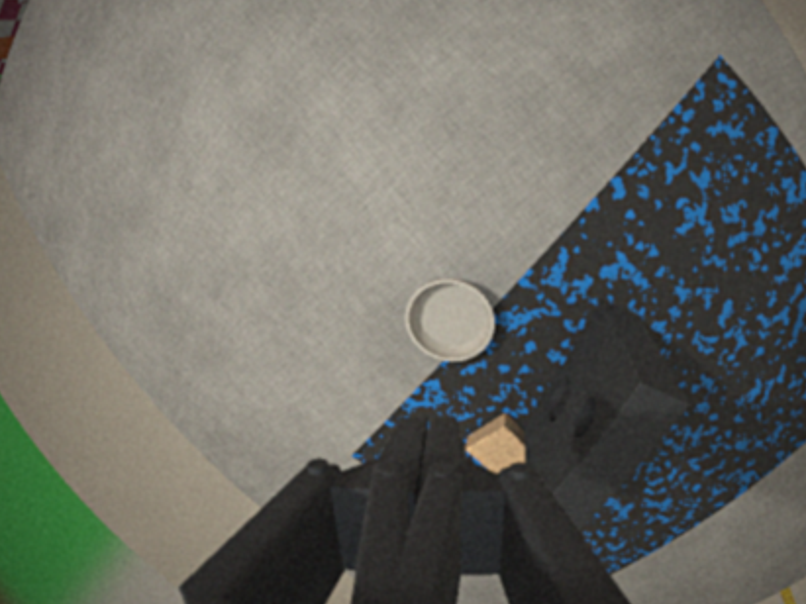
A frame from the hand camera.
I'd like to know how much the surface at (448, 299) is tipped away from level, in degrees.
0 deg.
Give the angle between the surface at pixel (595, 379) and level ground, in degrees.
90 deg.
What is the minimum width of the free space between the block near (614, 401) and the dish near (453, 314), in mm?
53 mm.
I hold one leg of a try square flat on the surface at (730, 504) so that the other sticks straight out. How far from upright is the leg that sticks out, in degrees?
2 deg.
